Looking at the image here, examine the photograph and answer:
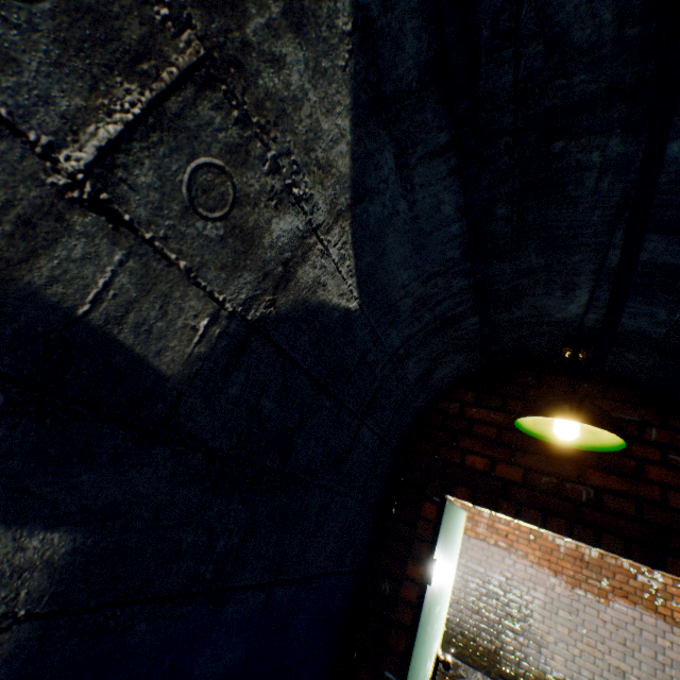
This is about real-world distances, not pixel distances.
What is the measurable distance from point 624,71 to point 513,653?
273 inches

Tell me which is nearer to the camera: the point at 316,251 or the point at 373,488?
the point at 316,251

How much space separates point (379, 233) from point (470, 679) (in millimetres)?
6756

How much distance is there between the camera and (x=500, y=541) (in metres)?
5.62

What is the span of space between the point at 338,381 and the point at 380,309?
0.34 metres

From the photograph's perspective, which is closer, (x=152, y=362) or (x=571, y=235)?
(x=152, y=362)

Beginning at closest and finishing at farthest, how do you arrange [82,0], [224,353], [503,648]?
[82,0]
[224,353]
[503,648]

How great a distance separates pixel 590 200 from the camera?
3.67ft

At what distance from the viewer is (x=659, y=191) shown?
3.35ft

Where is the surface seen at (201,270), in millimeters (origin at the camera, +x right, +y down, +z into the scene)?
(-310, -156, 760)

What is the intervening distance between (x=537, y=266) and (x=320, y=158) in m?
1.05

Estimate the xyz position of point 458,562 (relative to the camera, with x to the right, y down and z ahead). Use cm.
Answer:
(199, 375, 572)

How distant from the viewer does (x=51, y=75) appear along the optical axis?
1.62 feet

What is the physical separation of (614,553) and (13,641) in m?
2.14

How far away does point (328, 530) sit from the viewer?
1508 mm

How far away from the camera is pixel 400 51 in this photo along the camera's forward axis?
2.55 feet

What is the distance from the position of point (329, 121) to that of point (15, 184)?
631 mm

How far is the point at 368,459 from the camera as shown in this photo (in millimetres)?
1769

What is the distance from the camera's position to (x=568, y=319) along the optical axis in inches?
66.7

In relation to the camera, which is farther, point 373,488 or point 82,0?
point 373,488

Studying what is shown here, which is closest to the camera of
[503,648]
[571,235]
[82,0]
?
[82,0]

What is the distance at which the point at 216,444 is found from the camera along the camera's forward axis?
89cm

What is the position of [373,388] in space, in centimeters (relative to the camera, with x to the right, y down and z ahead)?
(16, 23, 161)
